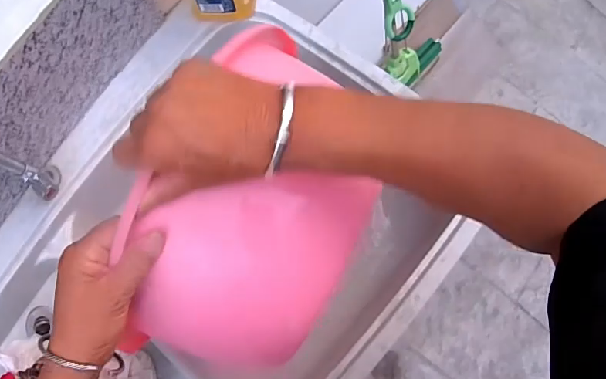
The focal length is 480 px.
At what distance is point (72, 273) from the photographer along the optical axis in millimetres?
295

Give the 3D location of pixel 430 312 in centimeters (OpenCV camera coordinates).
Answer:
(38.8, 35.7, 135.4)

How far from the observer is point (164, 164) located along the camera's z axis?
274mm

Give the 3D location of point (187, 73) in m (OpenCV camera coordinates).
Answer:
(-0.070, -0.074, 0.285)

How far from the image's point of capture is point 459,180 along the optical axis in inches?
10.32

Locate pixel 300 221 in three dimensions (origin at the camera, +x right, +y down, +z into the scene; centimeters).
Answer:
(-0.2, 2.6, 39.0)

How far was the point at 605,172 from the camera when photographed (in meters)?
0.238

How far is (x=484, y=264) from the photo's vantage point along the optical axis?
4.771ft

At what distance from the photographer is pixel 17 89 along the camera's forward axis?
48.1 centimetres

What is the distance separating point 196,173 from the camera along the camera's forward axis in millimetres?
282

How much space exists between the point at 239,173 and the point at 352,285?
18.88 inches

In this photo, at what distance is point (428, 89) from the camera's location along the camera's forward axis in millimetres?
1373

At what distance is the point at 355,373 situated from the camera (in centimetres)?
54.4
